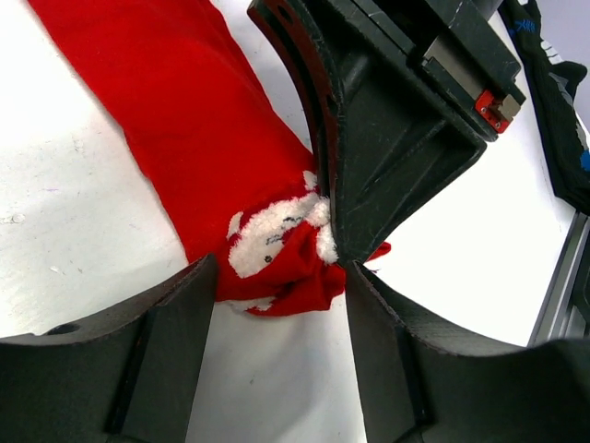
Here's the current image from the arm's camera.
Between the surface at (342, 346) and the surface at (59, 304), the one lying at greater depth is the surface at (342, 346).
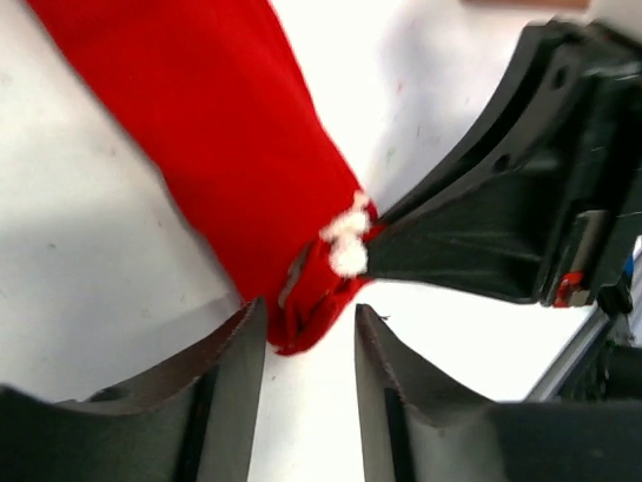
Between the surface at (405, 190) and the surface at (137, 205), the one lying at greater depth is the surface at (405, 190).
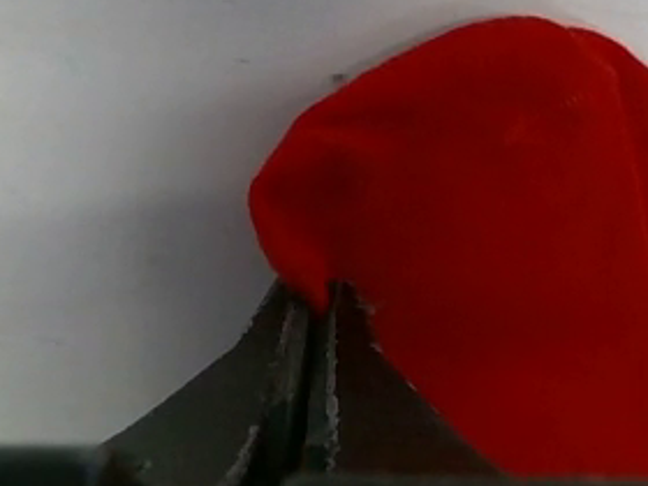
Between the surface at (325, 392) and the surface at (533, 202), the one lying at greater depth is the surface at (533, 202).
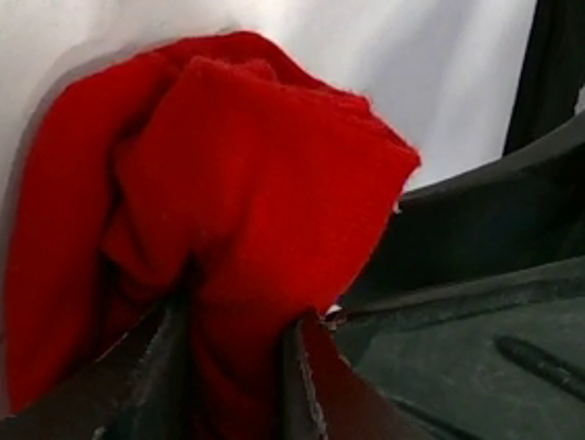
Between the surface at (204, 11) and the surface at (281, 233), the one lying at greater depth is the surface at (204, 11).
